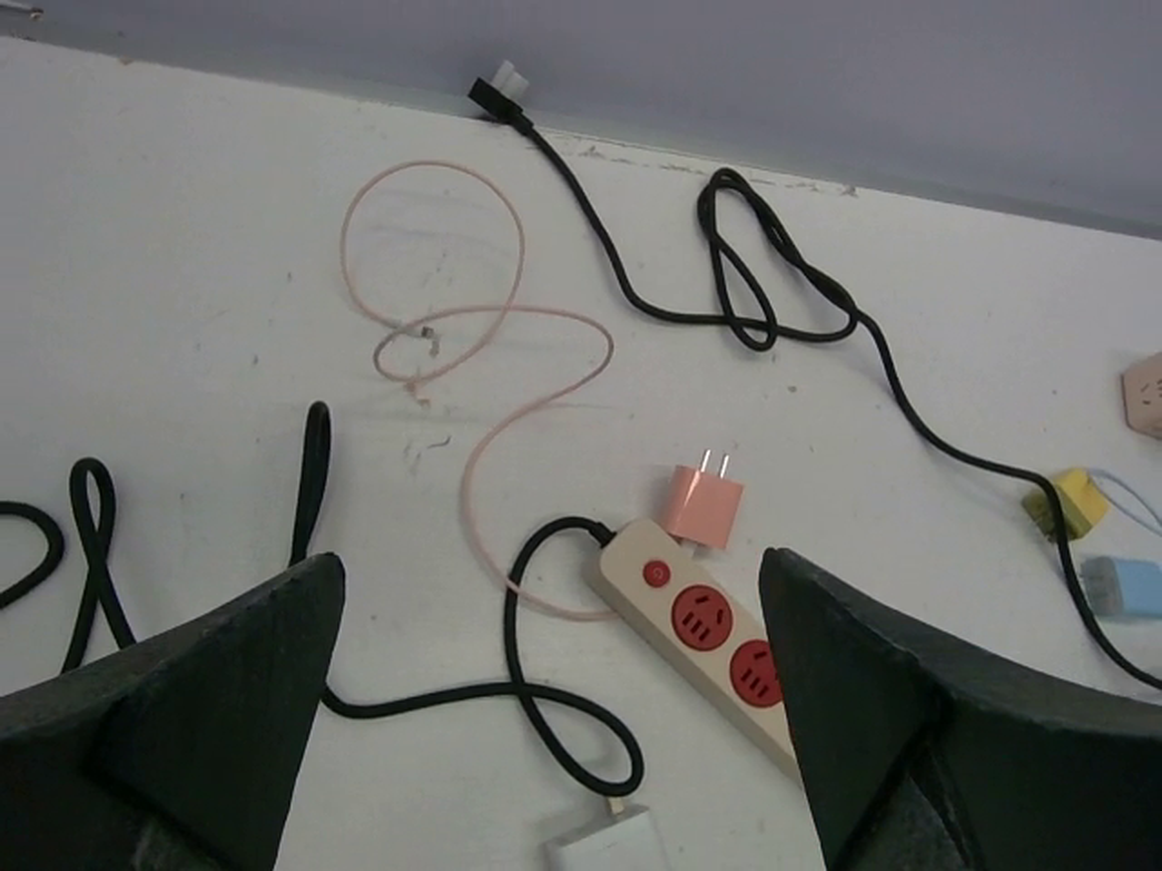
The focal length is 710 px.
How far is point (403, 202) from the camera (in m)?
0.493
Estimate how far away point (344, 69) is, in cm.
53.0
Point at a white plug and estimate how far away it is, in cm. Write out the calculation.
Location: (623, 842)
Opposite edges: (554, 838), (659, 838)
Span in pixels = 659 - 554 = 105 px
Physical span ≈ 5.3 cm
Depth = focal length * physical span / span in pixels = 710 * 5.3 / 105 = 35.8 cm
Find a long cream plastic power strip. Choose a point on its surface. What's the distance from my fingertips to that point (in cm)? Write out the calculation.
Where the fingertips would meet: at (553, 558), depth ≈ 14.8 cm
Long cream plastic power strip: at (663, 594), depth ≈ 39.7 cm
Ahead = object depth - fingertip depth = 39.7 - 14.8 = 24.9 cm
Right of the fingertips ≈ 4.8 cm
Down from the fingertips ≈ 6.1 cm
Straight-line distance = sqrt(ahead^2 + right^2 + down^2) = sqrt(24.9^2 + 4.8^2 + 6.1^2) = 26.1 cm
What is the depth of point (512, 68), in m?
0.537
